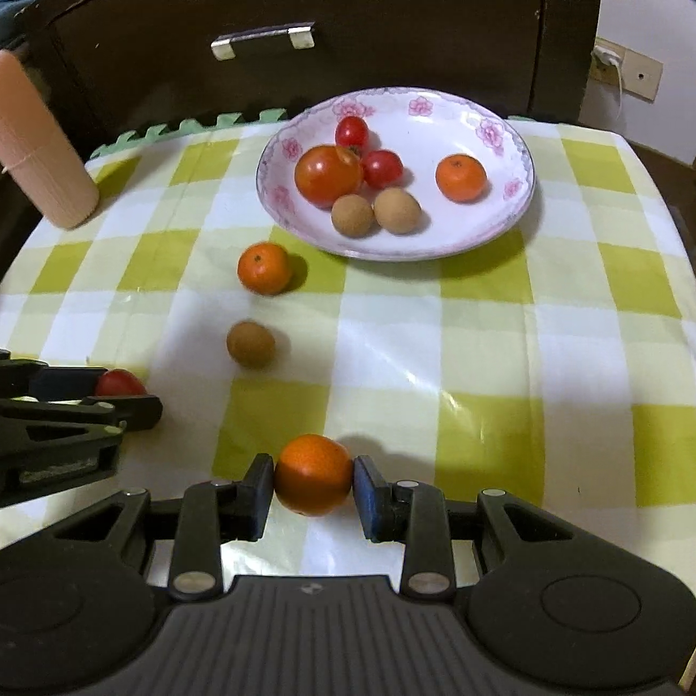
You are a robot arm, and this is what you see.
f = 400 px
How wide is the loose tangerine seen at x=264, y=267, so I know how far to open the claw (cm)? 3.3 cm.
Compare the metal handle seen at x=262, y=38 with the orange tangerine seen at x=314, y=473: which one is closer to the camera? The orange tangerine.
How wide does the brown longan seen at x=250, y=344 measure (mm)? 28 mm.
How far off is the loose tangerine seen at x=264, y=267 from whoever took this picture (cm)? 22.5 cm.
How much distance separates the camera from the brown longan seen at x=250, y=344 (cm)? 20.9 cm.
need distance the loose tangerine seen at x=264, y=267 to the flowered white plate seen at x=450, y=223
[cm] 11.9 cm.
